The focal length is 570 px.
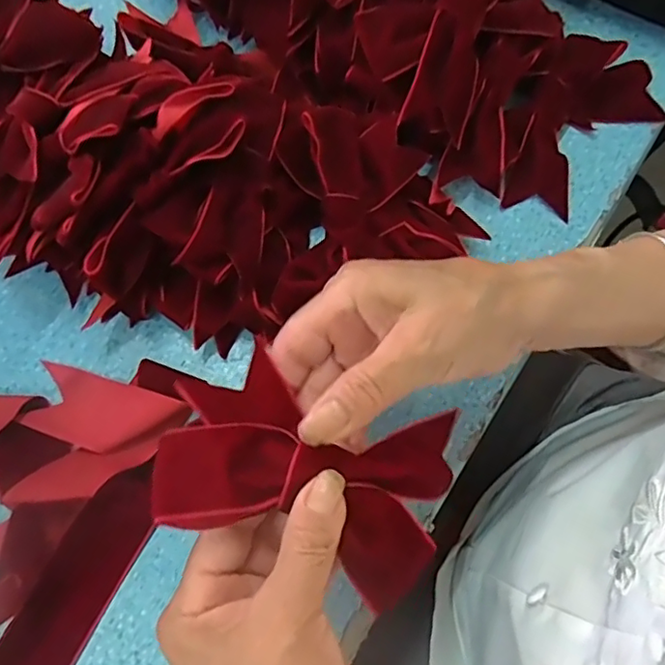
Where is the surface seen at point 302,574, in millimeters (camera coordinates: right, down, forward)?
(-11, 89, 210)

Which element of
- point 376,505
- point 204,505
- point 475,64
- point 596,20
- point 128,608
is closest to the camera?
point 204,505

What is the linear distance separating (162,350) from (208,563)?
0.458 feet

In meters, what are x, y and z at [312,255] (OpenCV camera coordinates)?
(-0.011, -0.044, 0.329)

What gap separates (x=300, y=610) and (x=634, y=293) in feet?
0.66

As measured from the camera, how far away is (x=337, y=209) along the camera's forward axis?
0.32 m

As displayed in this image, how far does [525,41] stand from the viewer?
1.113 feet

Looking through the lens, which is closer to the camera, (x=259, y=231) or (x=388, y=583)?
(x=388, y=583)

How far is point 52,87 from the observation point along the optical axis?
0.31 metres

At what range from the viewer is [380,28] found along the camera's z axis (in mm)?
312

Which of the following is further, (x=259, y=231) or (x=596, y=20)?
(x=596, y=20)

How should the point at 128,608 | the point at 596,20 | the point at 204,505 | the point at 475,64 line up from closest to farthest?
the point at 204,505
the point at 128,608
the point at 475,64
the point at 596,20

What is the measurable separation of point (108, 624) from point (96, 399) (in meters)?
0.11

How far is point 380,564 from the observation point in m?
0.23

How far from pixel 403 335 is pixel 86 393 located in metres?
0.19

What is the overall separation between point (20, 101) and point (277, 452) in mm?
237

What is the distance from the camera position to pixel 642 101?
36.6 centimetres

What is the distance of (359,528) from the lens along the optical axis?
23.5 centimetres

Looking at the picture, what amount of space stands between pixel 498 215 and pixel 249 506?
0.767 feet

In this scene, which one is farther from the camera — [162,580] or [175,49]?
[175,49]

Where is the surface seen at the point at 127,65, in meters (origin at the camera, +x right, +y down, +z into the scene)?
(-0.113, -0.148, 0.317)

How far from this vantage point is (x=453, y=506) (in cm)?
52.1

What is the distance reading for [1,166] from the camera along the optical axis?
29.2 cm
